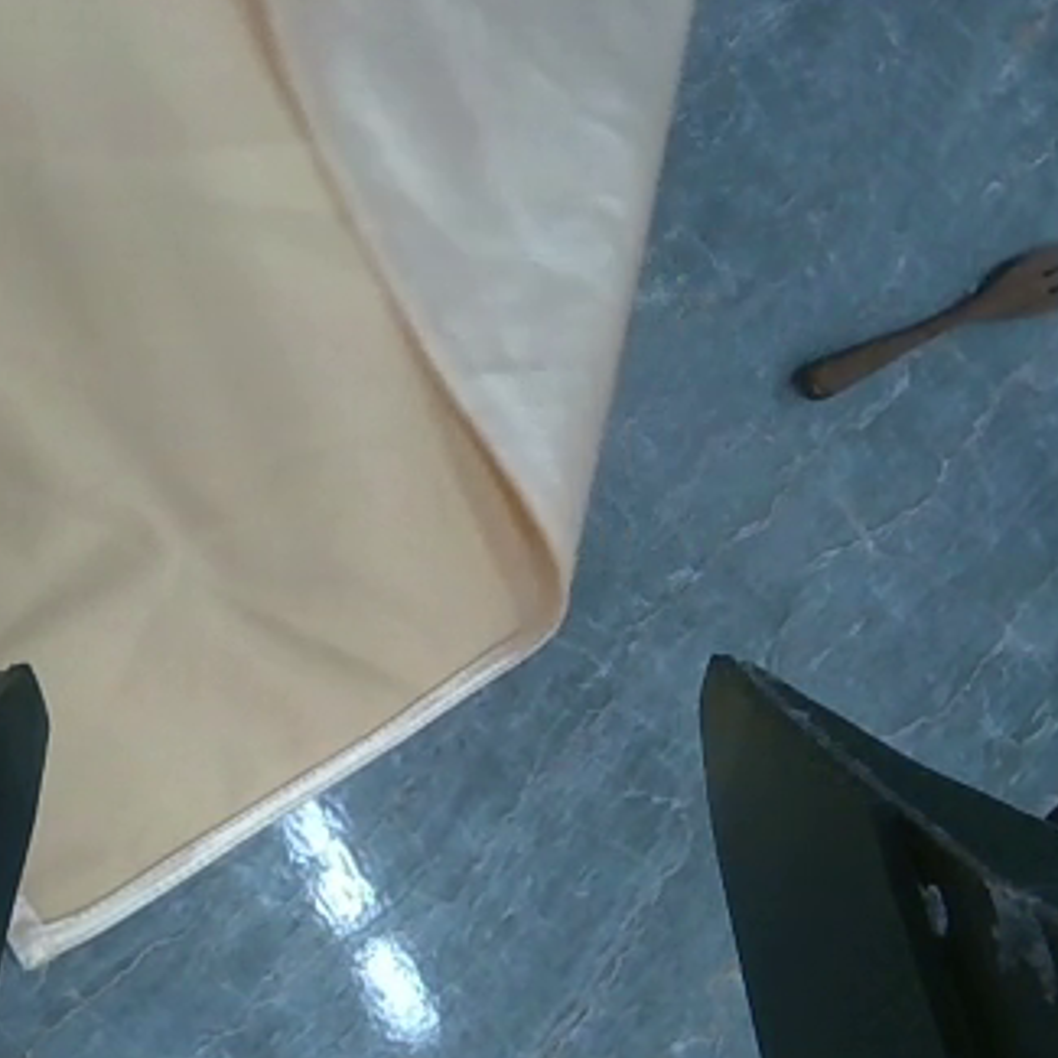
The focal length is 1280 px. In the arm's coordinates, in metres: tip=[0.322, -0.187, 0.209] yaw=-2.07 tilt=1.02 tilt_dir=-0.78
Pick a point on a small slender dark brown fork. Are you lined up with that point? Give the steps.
Small slender dark brown fork: pixel (1040, 281)
Where the gripper would land if lowered straight down: (58, 660)
Error right in the picture ≈ 0.376 m
Error up in the picture ≈ 0.142 m
Picture right, in the arm's axes = (cos(yaw), sin(yaw)) = (cos(-2.07), sin(-2.07)) = (-0.479, -0.878)
Picture up, in the arm's axes = (-sin(yaw), cos(yaw)) = (0.878, -0.479)
Move = error right · picture right + error up · picture up = 0.376 · (-0.479, -0.878) + 0.142 · (0.878, -0.479) = (-0.055, -0.398) m
New position = tip + move = (0.322, -0.187) + (-0.055, -0.398) = (0.267, -0.585) m
Length of the move = √((-0.055)² + (-0.398)²) = 0.402 m
Lined up (within 0.02 m)? 0.402 ≥ 0.02, so no
